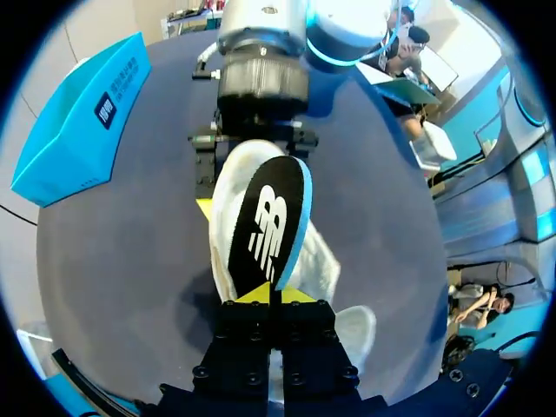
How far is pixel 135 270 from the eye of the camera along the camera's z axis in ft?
0.613

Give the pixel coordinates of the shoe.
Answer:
[326,261]

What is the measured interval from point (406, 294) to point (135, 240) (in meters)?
0.441

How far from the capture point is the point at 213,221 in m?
0.149

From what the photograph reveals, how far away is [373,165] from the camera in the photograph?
0.300m

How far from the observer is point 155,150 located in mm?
239

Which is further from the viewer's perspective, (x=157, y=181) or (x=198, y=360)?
(x=157, y=181)

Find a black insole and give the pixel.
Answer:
[271,224]

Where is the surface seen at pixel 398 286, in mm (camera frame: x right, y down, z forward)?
(206, 125, 243)

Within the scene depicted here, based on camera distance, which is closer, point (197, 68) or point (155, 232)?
point (197, 68)

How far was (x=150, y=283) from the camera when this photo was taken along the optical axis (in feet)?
0.614

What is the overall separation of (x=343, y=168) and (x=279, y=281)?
0.797ft

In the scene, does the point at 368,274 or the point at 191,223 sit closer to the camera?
the point at 191,223

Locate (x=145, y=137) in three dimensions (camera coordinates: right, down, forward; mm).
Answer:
(-229, -131, 242)

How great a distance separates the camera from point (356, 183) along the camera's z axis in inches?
11.04

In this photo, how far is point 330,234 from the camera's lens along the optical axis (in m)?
0.248

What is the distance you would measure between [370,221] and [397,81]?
29.63 inches

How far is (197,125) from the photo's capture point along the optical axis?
0.864 feet

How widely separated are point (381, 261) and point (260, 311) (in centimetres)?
24.4
